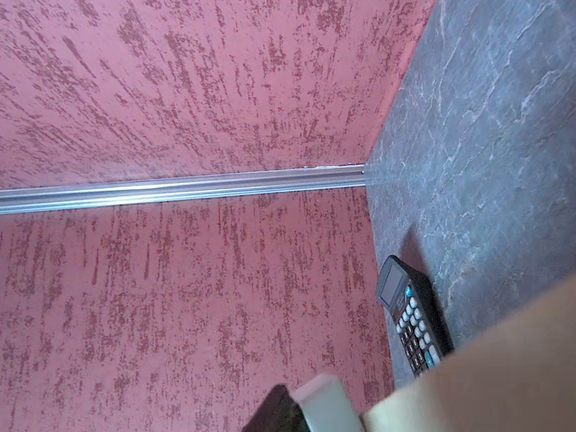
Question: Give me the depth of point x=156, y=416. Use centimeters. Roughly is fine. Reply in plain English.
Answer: Point x=156, y=416 is at a depth of 70 cm.

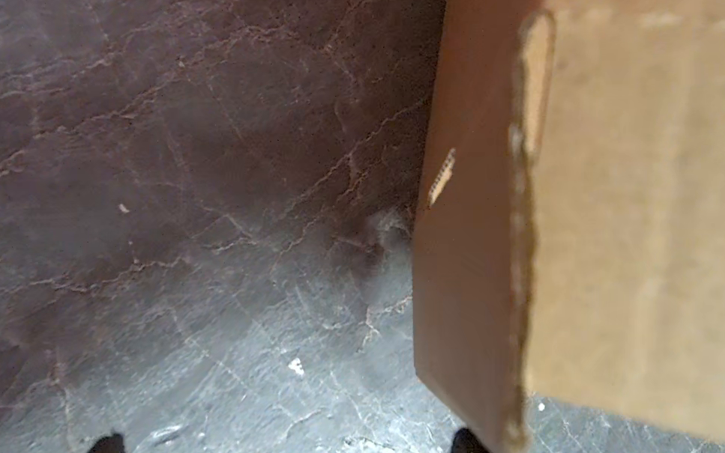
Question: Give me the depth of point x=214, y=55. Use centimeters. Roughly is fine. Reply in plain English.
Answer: Point x=214, y=55 is at a depth of 18 cm.

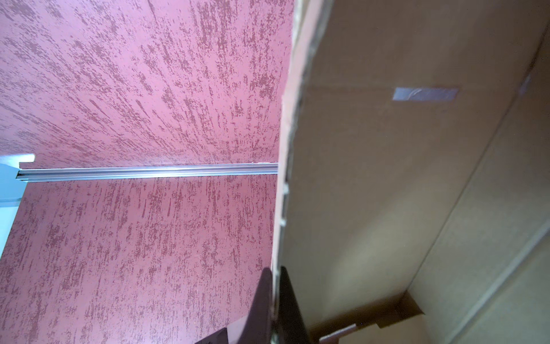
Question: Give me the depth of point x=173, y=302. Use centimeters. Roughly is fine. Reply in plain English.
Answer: Point x=173, y=302 is at a depth of 63 cm.

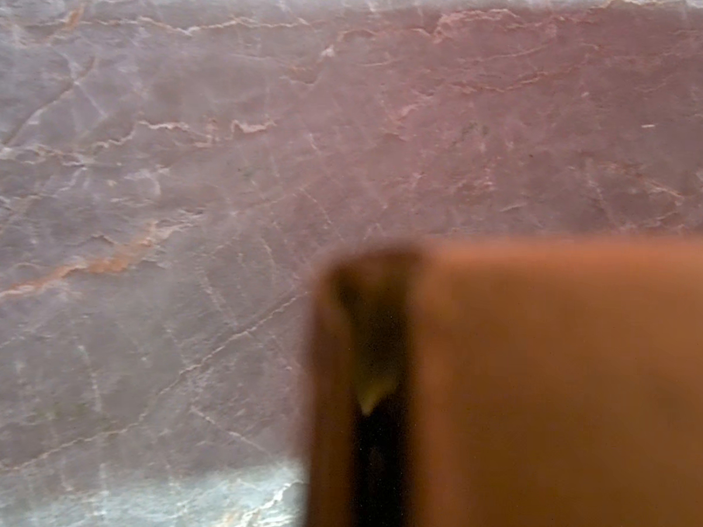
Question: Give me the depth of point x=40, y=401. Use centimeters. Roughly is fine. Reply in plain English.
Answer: Point x=40, y=401 is at a depth of 13 cm.

